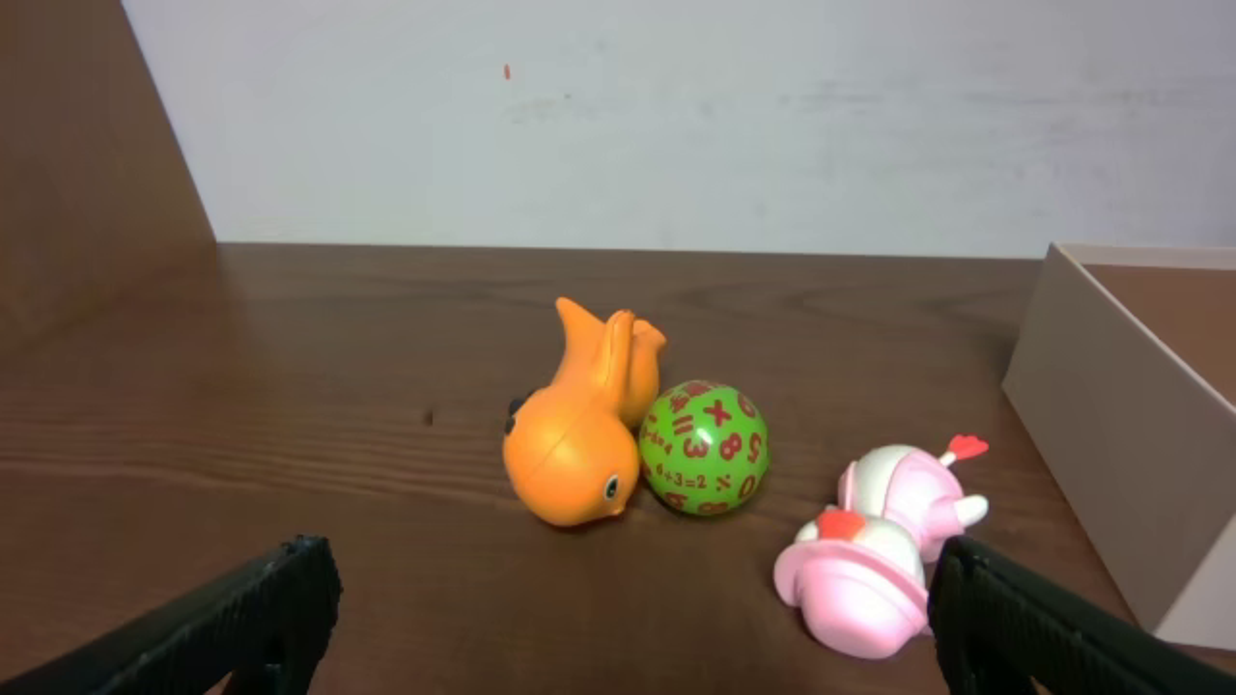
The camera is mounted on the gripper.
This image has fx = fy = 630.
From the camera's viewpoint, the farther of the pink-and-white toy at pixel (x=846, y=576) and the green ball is the green ball.
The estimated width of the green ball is 0.062 m.
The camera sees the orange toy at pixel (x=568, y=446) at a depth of 0.295 m.
